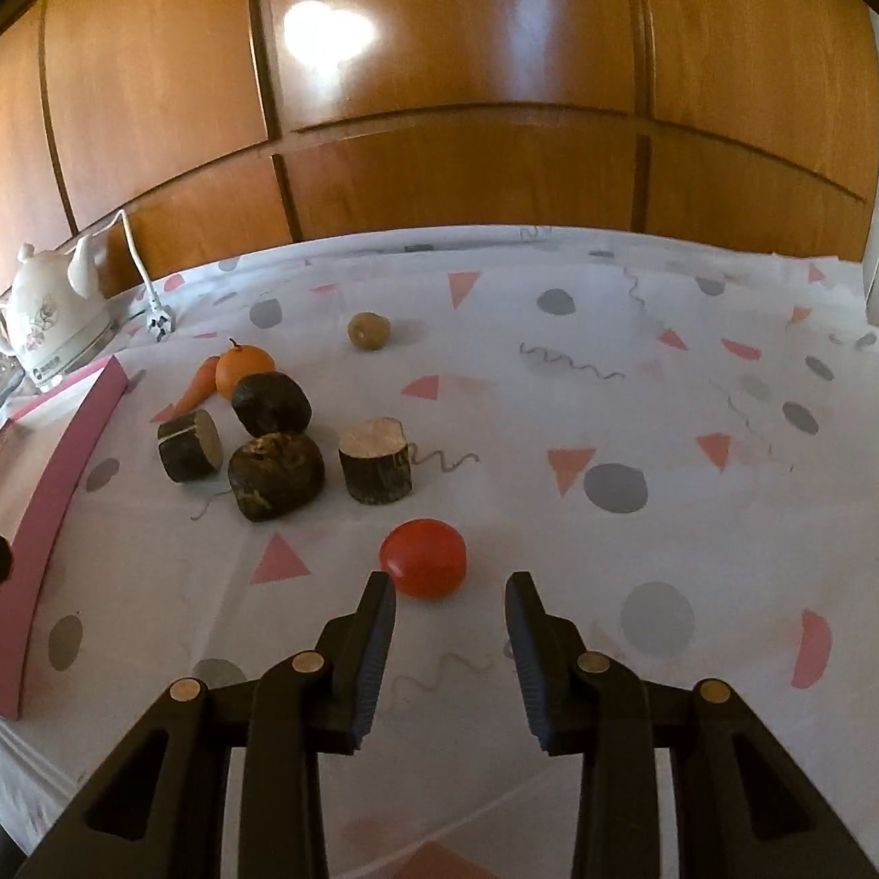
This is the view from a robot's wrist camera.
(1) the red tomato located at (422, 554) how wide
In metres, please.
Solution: ~0.030m
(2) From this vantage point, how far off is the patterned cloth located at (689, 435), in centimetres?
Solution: ~19.6cm
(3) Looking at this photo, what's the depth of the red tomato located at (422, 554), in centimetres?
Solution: ~13.9cm
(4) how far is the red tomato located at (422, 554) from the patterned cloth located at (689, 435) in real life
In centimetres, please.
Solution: ~15.6cm
